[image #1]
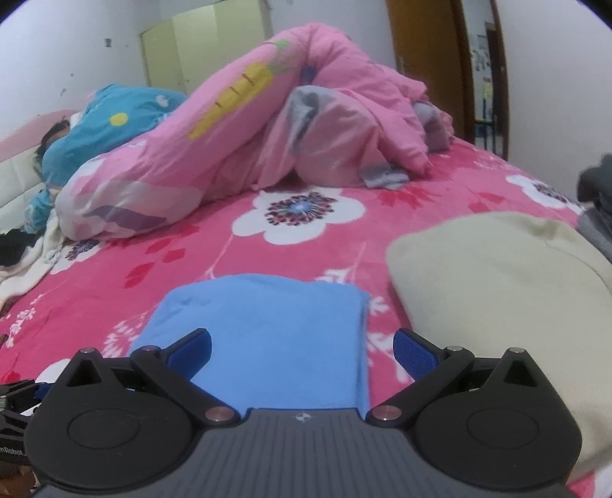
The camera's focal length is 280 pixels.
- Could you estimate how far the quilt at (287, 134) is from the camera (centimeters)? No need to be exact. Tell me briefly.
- Approximately 54cm.
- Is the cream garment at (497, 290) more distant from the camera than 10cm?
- yes
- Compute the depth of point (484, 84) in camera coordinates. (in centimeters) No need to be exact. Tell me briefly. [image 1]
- Depth: 221cm.
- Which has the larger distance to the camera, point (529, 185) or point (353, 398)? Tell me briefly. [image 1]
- That would be point (529, 185).
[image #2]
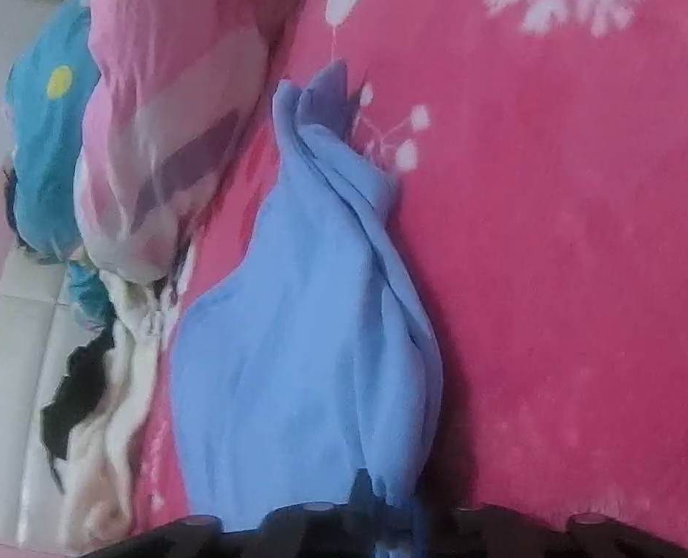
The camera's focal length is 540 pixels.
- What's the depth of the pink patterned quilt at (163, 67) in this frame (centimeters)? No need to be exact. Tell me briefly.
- 49cm, roughly.
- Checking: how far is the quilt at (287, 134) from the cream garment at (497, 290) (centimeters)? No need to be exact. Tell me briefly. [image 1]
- It comes to 51cm.
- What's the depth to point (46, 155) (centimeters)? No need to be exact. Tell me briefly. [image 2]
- Estimated at 80cm.
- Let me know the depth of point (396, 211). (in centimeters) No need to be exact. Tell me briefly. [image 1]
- I'd estimate 45cm.
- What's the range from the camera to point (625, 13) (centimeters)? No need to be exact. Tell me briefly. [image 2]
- Point (625, 13) sits about 12cm away.
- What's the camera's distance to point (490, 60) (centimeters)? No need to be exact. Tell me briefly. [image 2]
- Roughly 18cm from the viewpoint.
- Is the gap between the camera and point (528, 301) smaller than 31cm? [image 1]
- yes
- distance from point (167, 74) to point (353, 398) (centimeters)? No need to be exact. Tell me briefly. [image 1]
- That's roughly 250cm.
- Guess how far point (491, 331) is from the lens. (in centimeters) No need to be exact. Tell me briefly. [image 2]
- The camera is 14cm from point (491, 331).
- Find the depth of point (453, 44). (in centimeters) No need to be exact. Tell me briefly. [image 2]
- The depth is 21cm.
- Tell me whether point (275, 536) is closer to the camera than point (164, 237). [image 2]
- yes
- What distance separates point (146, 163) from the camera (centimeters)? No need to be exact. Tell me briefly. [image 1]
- Around 46cm.
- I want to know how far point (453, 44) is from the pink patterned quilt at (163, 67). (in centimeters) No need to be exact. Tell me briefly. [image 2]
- Close to 38cm.
